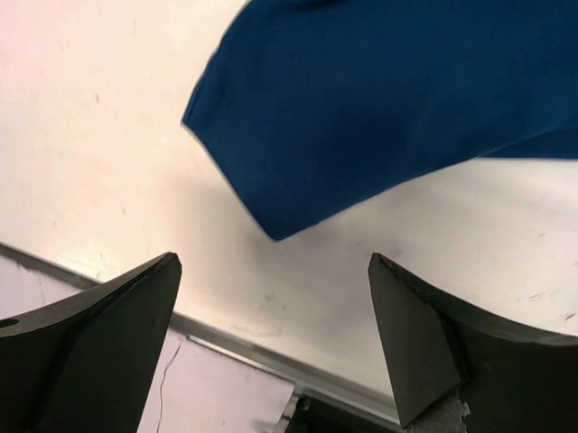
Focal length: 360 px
Estimate the distance from the camera to the point at [161, 96]. [millimetres] Digits only. Answer: 185
Compute the depth of the point at [451, 78] in camera coordinates. [millimetres] Digits only. Answer: 149
Give the depth of the point at [133, 152] relative to the camera. [millimetres] Digits only. Answer: 204
If I'm looking through this camera, how far away is the point at [273, 181]? [millimetres] Digits only. Answer: 188
distance from camera to the point at [553, 96]? [millimetres] Digits only. Answer: 143
Distance of the point at [177, 174] from the lens? [millimetres] Digits only. Answer: 204
What's the z-distance of the point at [133, 412] from the camera? [millimetres] Digits only. Answer: 105
